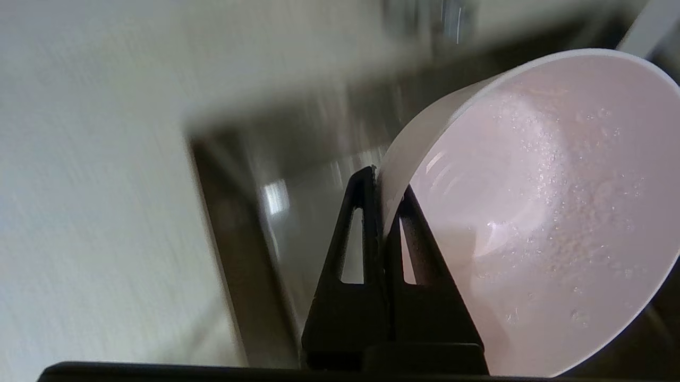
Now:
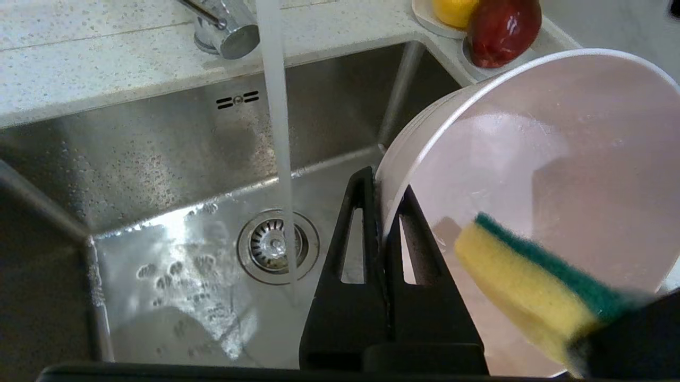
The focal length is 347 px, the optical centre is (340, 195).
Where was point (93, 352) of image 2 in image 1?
[275, 287]
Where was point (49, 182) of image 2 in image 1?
[245, 146]
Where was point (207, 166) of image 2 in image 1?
[368, 127]
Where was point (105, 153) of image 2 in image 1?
[294, 120]
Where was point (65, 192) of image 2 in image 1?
[253, 153]
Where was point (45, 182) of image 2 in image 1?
[242, 146]
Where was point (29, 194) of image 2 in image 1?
[230, 157]
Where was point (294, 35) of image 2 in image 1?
out of view
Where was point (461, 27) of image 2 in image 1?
out of view
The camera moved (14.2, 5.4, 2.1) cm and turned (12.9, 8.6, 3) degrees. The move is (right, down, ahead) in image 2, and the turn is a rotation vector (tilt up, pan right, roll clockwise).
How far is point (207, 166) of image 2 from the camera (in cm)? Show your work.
Same point in image 1: (368, 127)
Lens distortion: small
Without the rotation = (368, 127) rotated by (-12.9, -8.6, -3) degrees = (314, 206)
Shift in x = 314 − 207 = 107 px
Pixels from centre = 314 − 340 = -26 px
Depth = (focal length × move right − pixels from centre × move ahead) / shift = (347 × 14.2 − (-26) × 2.1) / 107 = (4927.4 − (-54.6)) / 107 = 4982 / 107 = 46.6 cm
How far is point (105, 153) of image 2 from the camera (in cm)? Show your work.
Same point in image 1: (294, 120)
Lens distortion: small
Without the rotation = (294, 120) rotated by (-12.9, -8.6, -3) degrees = (239, 202)
Shift in x = 239 − 105 = 134 px
Pixels from centre = 239 − 340 = -101 px
Depth = (focal length × move right − pixels from centre × move ahead) / shift = (347 × 14.2 − (-101) × 2.1) / 134 = (4927.4 − (-212.1)) / 134 = 5139.5 / 134 = 38.4 cm
